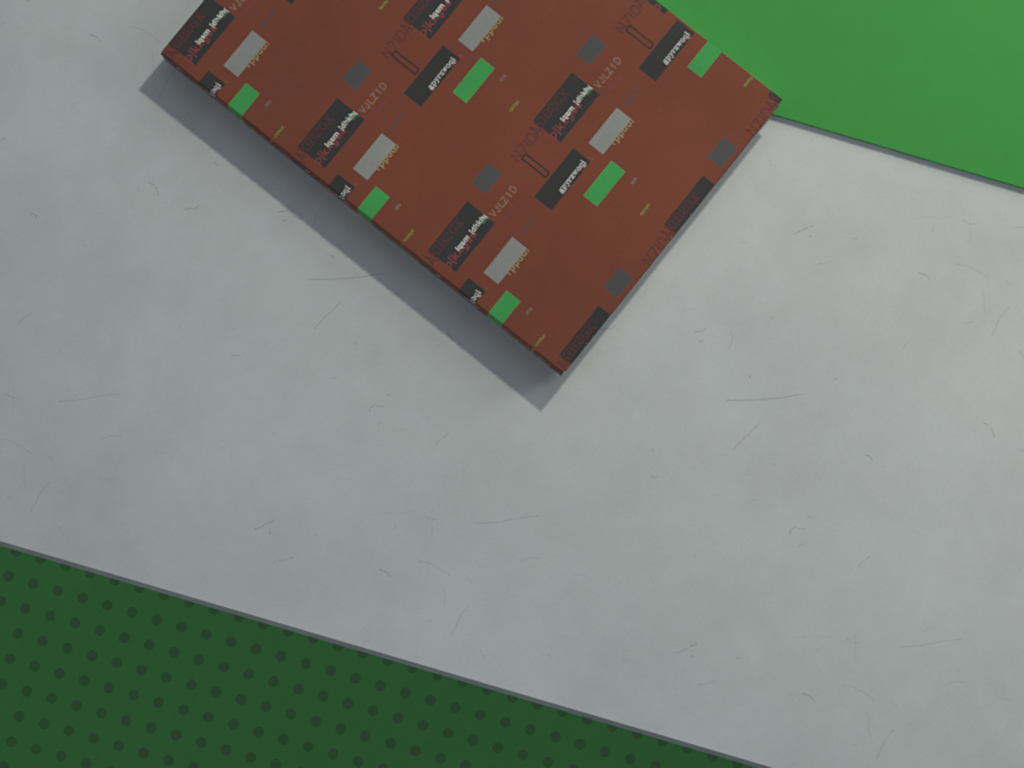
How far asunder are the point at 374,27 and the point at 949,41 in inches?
9.67

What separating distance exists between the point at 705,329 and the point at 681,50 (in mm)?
118

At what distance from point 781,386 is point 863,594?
0.09 metres

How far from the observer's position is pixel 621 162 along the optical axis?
31.05 inches

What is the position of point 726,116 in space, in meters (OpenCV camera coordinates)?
(0.090, -0.112, 0.790)

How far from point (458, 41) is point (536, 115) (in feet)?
0.15

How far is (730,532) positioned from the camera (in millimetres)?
792

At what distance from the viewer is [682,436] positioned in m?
0.80

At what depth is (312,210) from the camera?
2.632 ft

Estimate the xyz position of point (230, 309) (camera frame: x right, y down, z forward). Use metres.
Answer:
(-0.120, -0.032, 0.799)

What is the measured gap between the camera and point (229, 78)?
2.597 ft

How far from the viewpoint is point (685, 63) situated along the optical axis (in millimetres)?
792

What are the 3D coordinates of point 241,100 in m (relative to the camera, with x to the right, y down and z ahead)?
(-0.114, -0.119, 0.791)

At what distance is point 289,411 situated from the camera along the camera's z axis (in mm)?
796

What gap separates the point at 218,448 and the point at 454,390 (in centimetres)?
10.3

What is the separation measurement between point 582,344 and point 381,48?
15.1 centimetres

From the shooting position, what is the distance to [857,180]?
803mm

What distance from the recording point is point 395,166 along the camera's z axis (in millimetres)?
789
